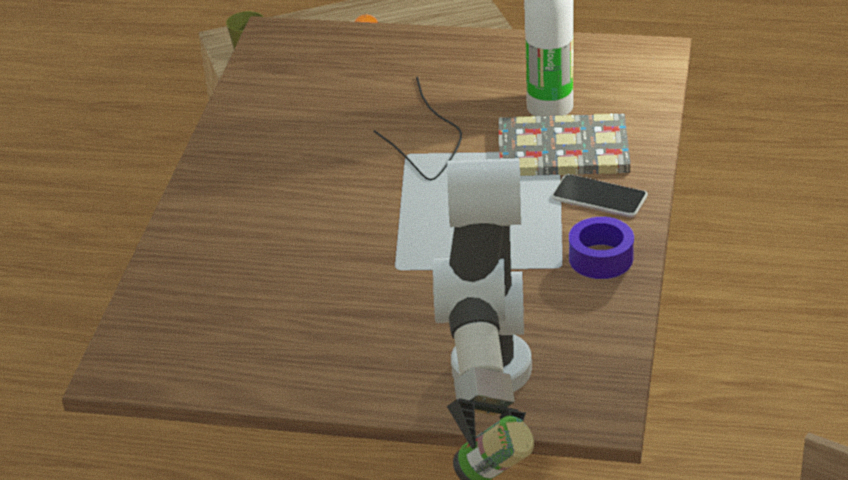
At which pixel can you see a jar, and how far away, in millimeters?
[494,450], 2453 millimeters

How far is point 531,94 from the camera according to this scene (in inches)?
131.12

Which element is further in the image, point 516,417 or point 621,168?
point 621,168

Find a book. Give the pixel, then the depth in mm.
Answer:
[566,144], 3240 mm

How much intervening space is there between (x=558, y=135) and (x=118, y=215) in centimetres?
169.5

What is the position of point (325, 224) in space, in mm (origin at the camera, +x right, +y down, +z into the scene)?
(-174, -27, 3122)

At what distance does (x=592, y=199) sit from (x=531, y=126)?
24.0 centimetres

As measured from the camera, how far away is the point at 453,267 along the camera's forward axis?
102.01 inches

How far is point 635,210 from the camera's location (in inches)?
121.69

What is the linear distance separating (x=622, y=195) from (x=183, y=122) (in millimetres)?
2076

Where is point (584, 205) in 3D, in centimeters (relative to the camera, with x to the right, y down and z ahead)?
(28.3, -6.1, 311.5)

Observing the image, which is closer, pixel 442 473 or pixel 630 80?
pixel 630 80

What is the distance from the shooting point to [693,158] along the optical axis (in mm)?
4655

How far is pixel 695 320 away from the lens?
4147 millimetres

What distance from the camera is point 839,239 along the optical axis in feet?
14.290

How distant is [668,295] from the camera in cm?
422.3

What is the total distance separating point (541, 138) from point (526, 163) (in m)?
0.083

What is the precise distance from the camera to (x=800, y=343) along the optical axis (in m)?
4.065
